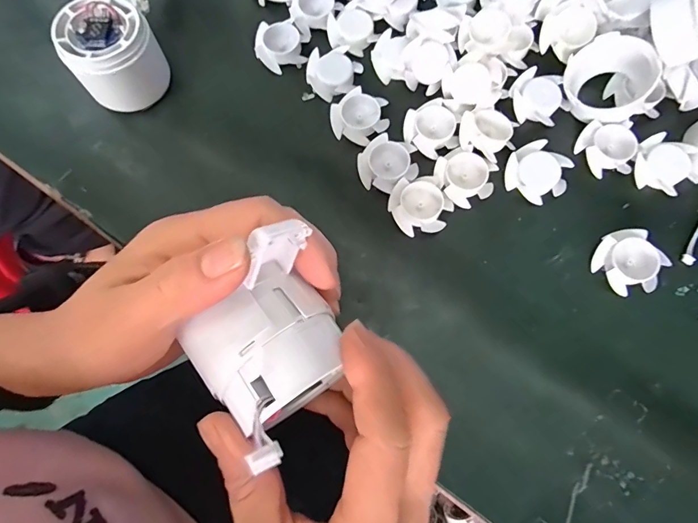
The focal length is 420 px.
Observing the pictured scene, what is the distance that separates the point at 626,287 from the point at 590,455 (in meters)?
0.11

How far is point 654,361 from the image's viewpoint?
0.26 m

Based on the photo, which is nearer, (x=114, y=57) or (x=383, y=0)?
(x=114, y=57)

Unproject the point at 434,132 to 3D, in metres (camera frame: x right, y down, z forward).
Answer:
(0.061, -0.092, 0.297)

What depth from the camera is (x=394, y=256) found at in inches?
10.92

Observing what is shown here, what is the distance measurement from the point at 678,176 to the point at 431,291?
0.18 m

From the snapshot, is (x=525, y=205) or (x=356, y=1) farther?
(x=356, y=1)

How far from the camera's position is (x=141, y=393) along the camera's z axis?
455mm

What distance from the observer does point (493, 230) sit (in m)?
0.28

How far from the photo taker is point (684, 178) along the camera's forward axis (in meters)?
0.28

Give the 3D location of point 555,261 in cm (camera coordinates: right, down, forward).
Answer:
(13.6, 0.0, 27.5)

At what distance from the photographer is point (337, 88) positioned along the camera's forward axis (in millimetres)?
304

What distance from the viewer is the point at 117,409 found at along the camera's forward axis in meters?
0.44

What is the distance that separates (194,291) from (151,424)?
0.38m

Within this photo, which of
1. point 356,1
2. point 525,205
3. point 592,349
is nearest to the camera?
point 592,349

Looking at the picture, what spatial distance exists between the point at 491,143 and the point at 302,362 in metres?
0.21

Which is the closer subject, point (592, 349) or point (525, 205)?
point (592, 349)

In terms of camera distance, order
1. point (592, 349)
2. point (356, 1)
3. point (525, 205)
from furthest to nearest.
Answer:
point (356, 1) → point (525, 205) → point (592, 349)

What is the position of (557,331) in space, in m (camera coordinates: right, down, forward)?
(0.131, 0.044, 0.261)

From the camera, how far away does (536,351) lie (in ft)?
0.85

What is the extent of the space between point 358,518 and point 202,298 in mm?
88

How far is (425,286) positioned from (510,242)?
6.6 centimetres

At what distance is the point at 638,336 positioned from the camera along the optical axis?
0.853 ft
